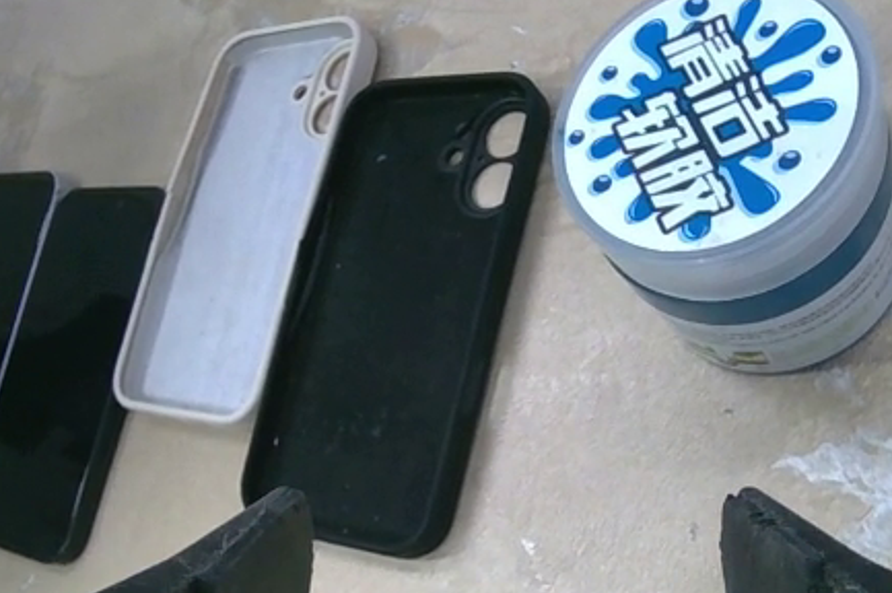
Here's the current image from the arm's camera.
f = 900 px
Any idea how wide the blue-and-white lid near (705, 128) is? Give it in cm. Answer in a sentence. My estimate is 5.8 cm.
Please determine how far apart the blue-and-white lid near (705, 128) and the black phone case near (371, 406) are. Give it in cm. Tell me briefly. 14.2 cm
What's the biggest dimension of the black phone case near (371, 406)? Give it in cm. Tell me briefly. close to 15.3 cm
